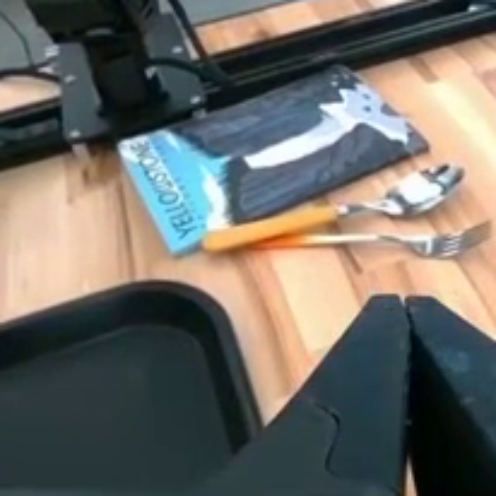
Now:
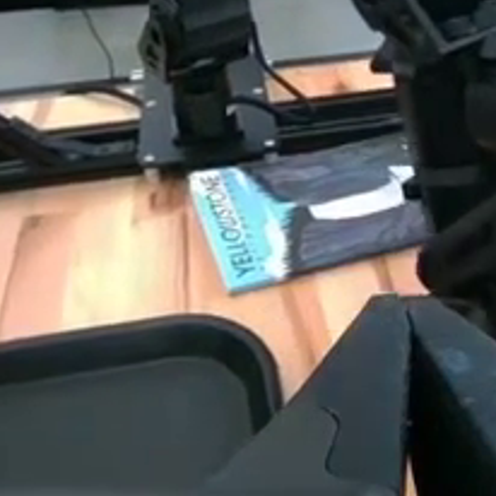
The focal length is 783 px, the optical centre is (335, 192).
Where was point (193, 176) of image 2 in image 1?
[123, 145]
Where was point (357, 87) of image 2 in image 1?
[278, 32]
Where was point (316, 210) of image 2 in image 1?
[252, 160]
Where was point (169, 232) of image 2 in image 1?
[106, 204]
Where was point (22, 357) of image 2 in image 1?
out of view
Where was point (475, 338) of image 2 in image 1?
on the gripper
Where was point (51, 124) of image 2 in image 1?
out of view
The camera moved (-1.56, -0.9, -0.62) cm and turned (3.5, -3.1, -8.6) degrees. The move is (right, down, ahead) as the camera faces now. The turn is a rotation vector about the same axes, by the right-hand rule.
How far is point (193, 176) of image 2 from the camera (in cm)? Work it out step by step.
Match in image 1: (123, 145)
Lens distortion: small
Corrected for the turn = (123, 145) rotated by (-3.5, 3.1, 8.6) degrees = (174, 165)
Disparity in x = 174 − 193 = -19 px
Pixels from centre = 174 − 335 = -161 px
Depth = (focal length × move right − pixels from centre × move ahead) / disparity = (783 × (-1.56) − (-161) × (-0.62)) / (-19) = (-1221.48 − 99.82) / (-19) = -1321.3 / (-19) = 69.5 cm
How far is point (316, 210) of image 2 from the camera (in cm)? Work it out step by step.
Match in image 1: (252, 160)
Lens distortion: small
Corrected for the turn = (252, 160) rotated by (-3.5, 3.1, 8.6) degrees = (297, 199)
Disparity in x = 297 − 316 = -19 px
Pixels from centre = 297 − 335 = -38 px
Depth = (focal length × move right − pixels from centre × move ahead) / disparity = (783 × (-1.56) − (-38) × (-0.62)) / (-19) = (-1221.48 − 23.56) / (-19) = -1245.04 / (-19) = 65.5 cm
